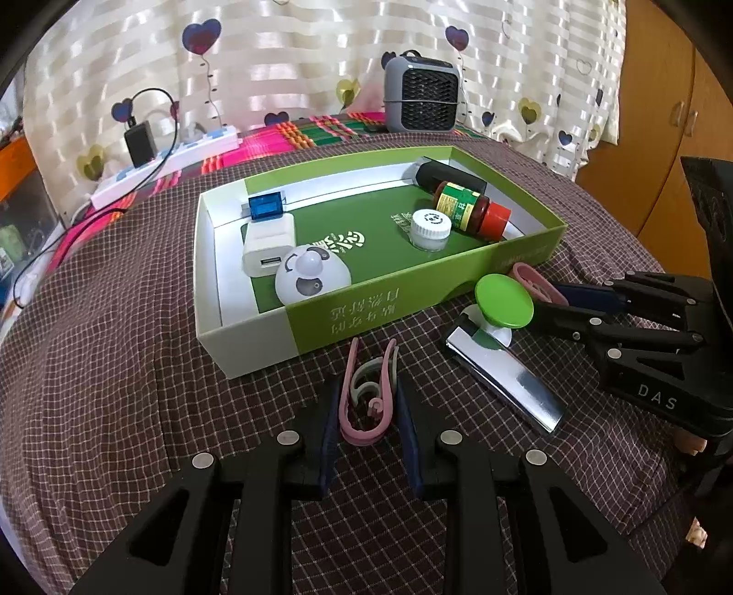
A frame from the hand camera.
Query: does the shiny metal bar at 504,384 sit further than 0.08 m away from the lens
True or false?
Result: True
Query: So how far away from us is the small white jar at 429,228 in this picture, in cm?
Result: Approximately 16.8 cm
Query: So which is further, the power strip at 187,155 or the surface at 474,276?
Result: The power strip at 187,155
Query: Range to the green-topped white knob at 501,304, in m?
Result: Approximately 0.123 m
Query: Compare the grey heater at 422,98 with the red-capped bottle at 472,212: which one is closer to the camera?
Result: The red-capped bottle
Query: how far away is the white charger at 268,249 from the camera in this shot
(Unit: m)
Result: Approximately 0.150 m
